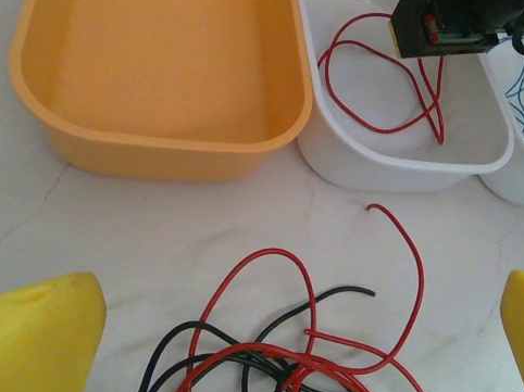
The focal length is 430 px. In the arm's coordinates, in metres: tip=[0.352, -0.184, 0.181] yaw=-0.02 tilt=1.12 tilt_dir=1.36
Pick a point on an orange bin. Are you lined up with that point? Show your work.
Orange bin: pixel (160, 67)
Going straight down, the gripper lands at: (192, 377)
Offset right in the picture ≈ -0.050 m
Offset up in the picture ≈ 0.198 m
Picture right, in the arm's axes = (cos(yaw), sin(yaw)) = (cos(-0.02), sin(-0.02)) = (1.000, -0.020)
Picture up, in the arm's axes = (-sin(yaw), cos(yaw)) = (0.020, 1.000)
Move = offset right × picture right + offset up × picture up = -0.050 × (1.000, -0.020) + 0.198 × (0.020, 1.000) = (-0.046, 0.199) m
Target = tip + move = (0.352, -0.184) + (-0.046, 0.199) = (0.306, 0.015) m
Distance to move = √((-0.046)² + 0.199²) = 0.204 m
Lined up (within 0.02 m)? 0.204 ≥ 0.02, so no
